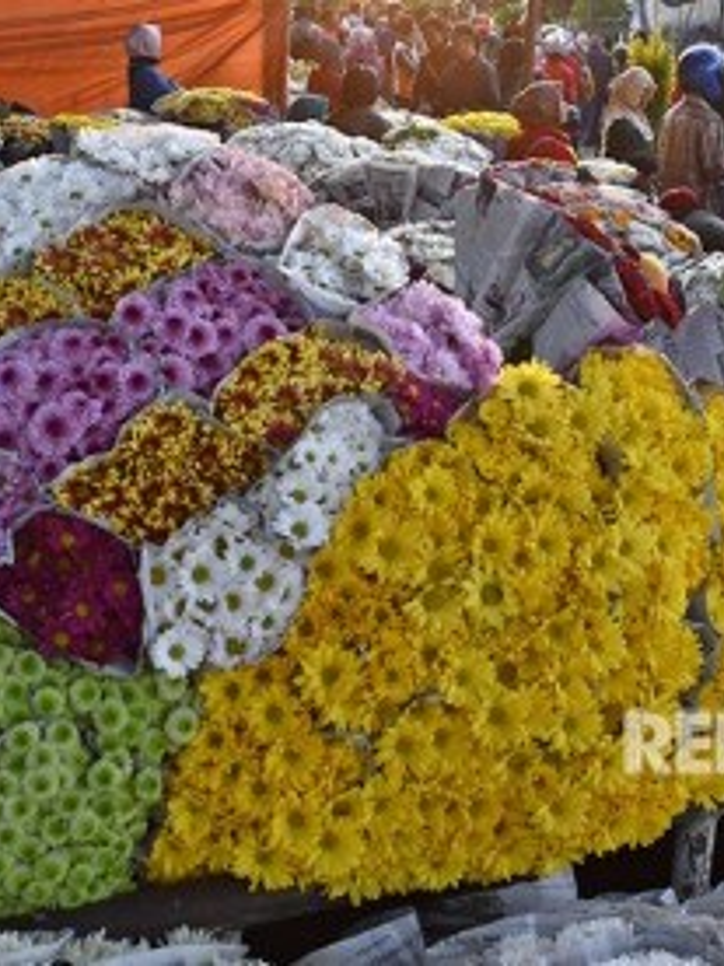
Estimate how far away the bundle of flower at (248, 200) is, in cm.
228.7
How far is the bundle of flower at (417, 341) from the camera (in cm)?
219.3
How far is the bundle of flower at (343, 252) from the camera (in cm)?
225.6
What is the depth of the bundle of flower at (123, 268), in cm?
214.3
